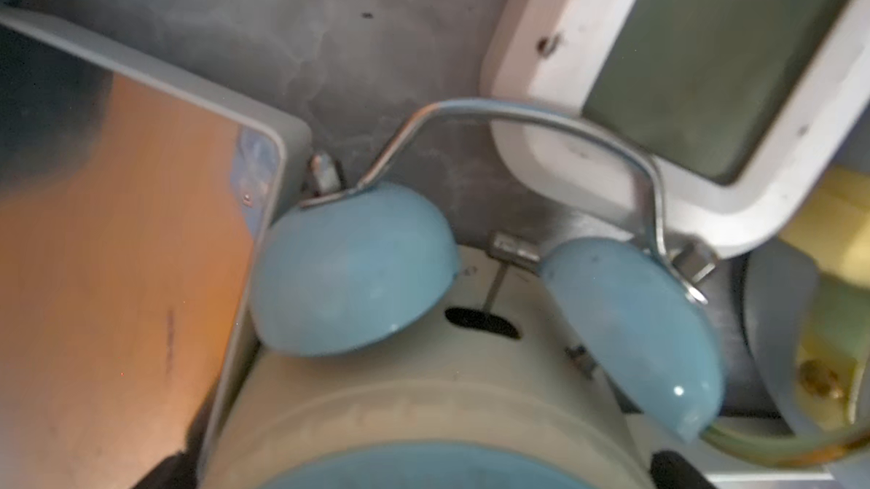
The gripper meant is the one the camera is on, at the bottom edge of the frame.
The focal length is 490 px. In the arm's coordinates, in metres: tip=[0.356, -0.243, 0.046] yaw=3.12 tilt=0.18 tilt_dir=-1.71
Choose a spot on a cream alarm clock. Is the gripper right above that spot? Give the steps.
Cream alarm clock: pixel (422, 455)
Where the gripper would land: (427, 480)
Offset right in the picture ~ -0.002 m
Offset up in the picture ~ 0.030 m
Picture right, in the arm's axes = (cos(yaw), sin(yaw)) = (cos(3.12), sin(3.12)) = (-1.000, 0.022)
Picture up, in the arm's axes = (-sin(yaw), cos(yaw)) = (-0.022, -1.000)
Move = offset right * picture right + offset up * picture up = -0.002 * (-1.000, 0.022) + 0.030 * (-0.022, -1.000) = (0.001, -0.030) m
Target = tip + move = (0.356, -0.243) + (0.001, -0.030) = (0.357, -0.273) m
Length of the move = sqrt(0.001**2 + (-0.030)**2) = 0.030 m
Lined up (within 0.02 m)? 0.030 >= 0.02, so no
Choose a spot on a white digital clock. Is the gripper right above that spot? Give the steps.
White digital clock: pixel (723, 0)
Where the gripper would land: (427, 480)
Offset right in the picture ~ 0.043 m
Offset up in the picture ~ 0.082 m
Picture right, in the arm's axes = (cos(yaw), sin(yaw)) = (cos(3.12), sin(3.12)) = (-1.000, 0.022)
Picture up, in the arm's axes = (-sin(yaw), cos(yaw)) = (-0.022, -1.000)
Move = offset right * picture right + offset up * picture up = 0.043 * (-1.000, 0.022) + 0.082 * (-0.022, -1.000) = (-0.045, -0.081) m
Target = tip + move = (0.356, -0.243) + (-0.045, -0.081) = (0.311, -0.324) m
Length of the move = sqrt((-0.045)**2 + (-0.081)**2) = 0.093 m
Lined up (within 0.02 m)? 0.093 >= 0.02, so no
